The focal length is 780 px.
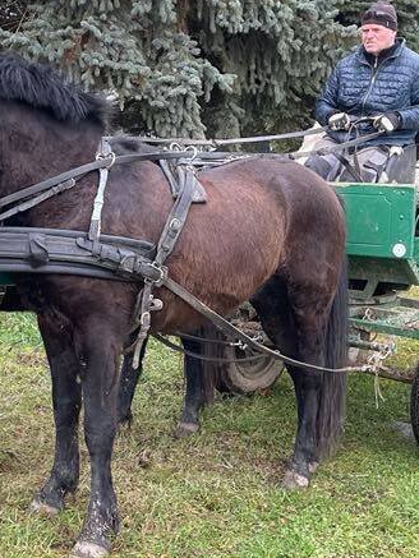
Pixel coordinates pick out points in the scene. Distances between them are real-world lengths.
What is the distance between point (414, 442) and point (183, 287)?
2.31 m

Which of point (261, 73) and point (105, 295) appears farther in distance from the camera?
point (261, 73)

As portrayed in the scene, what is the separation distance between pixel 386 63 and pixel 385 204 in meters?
1.15

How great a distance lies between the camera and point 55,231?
3.30 m

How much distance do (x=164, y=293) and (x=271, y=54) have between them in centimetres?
571

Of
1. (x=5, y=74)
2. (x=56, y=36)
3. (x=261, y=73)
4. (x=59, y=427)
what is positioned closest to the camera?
(x=5, y=74)

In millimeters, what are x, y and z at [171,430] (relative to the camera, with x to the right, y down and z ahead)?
(-252, 978, 5107)

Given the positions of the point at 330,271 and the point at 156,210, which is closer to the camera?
the point at 156,210

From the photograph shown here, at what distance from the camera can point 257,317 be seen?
5021mm

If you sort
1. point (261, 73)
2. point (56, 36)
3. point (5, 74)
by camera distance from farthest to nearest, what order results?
point (261, 73) > point (56, 36) > point (5, 74)

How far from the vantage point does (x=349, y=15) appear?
9.71 m

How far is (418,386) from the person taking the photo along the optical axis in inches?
180

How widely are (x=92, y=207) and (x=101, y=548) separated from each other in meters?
1.52

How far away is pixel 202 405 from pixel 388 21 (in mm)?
2804

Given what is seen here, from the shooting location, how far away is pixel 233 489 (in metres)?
4.31

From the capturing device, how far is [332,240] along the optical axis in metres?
4.33

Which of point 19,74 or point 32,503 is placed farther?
point 32,503

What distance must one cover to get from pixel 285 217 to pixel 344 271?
550mm

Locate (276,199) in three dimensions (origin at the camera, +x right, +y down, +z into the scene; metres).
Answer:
(0.35, -0.43, 4.15)

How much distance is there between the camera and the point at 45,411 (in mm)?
5230

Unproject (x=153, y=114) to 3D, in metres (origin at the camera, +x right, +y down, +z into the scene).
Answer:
(-0.56, -1.67, 7.74)

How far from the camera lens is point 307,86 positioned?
30.0 ft

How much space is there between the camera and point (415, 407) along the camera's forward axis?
15.2 feet
